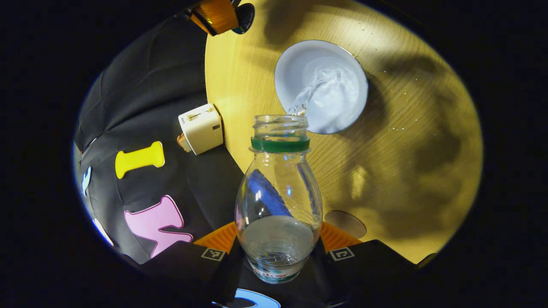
Input: What's the depth of the spot at pixel (x=215, y=66) in this frame? Answer in centimeters.
Output: Approx. 32.8 centimeters.
Input: Report the depth value at the spot at pixel (x=194, y=210). Answer in centimeters.
Output: Approx. 36.8 centimeters.
Input: Under 9 centimeters from the camera, the spot at pixel (x=378, y=222)? Yes or no?
Output: No.
Input: Can you tell how far the spot at pixel (x=209, y=236) is from the camera? Answer in centimeters.
Output: Approx. 8.1 centimeters.
Input: In this picture, how far from the camera is the spot at pixel (x=358, y=162)? Answer in centimeters.
Output: Approx. 14.8 centimeters.
Input: Distance of the spot at pixel (x=302, y=149) from the lens? Answer in centimeters.
Output: Approx. 7.7 centimeters.
Input: What's the straight distance from the spot at pixel (x=269, y=97) over to the spot at pixel (x=194, y=210)? Answer in centimeters.
Output: Approx. 44.6 centimeters.
Input: From the camera, how far is the spot at pixel (x=269, y=97)? Answer in centimeters.
Output: Approx. 22.6 centimeters.
